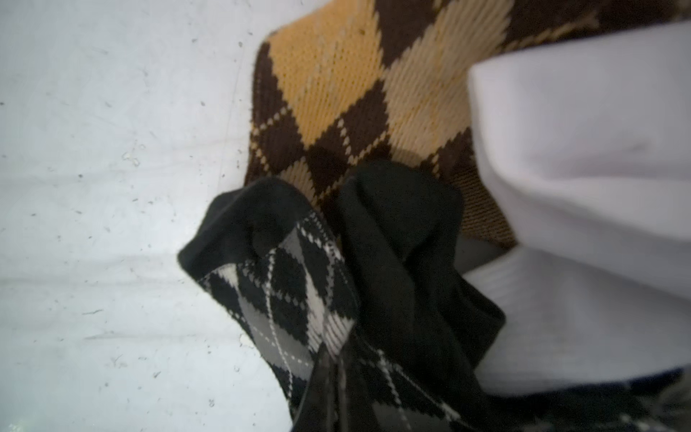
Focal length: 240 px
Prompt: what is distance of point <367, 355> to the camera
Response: Around 84 mm

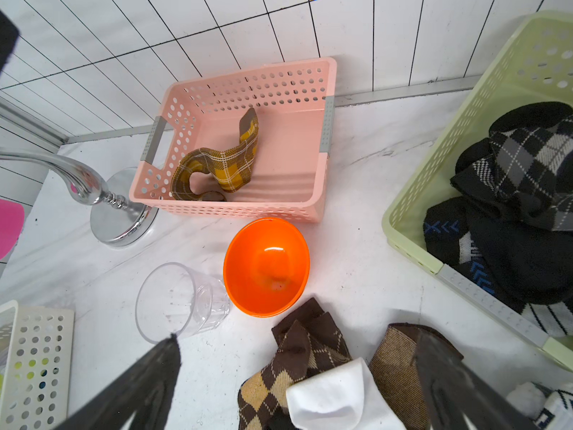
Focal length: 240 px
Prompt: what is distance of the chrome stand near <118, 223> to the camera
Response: Around 451 mm

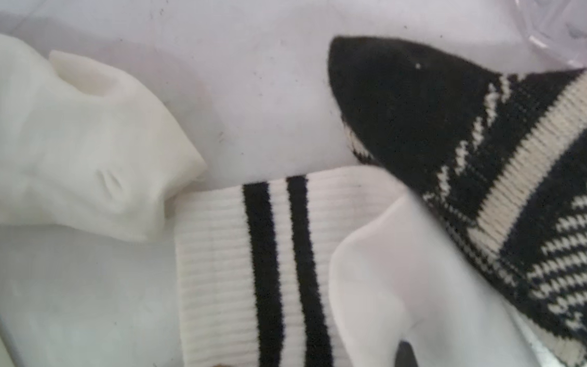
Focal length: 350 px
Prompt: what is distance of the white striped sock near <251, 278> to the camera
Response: Around 134 mm

